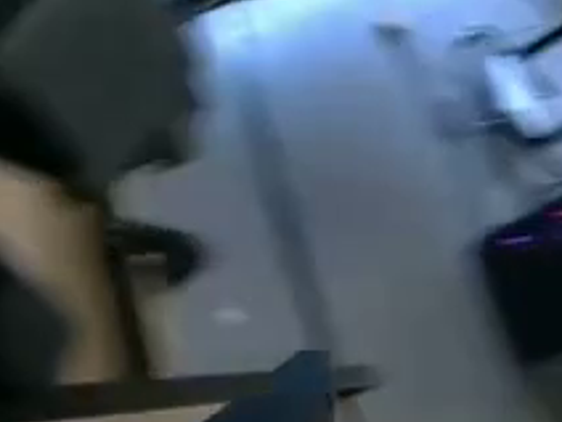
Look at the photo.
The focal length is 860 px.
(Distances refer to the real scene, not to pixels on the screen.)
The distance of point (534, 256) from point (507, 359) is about 0.37 metres.
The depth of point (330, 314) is 2.27 metres.
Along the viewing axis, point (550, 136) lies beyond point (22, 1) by 3.53 metres.
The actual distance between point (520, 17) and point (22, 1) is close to 4.54 metres.
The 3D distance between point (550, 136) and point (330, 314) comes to 1.86 metres.
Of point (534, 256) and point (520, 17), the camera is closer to point (534, 256).
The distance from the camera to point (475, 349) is 2.74 metres.
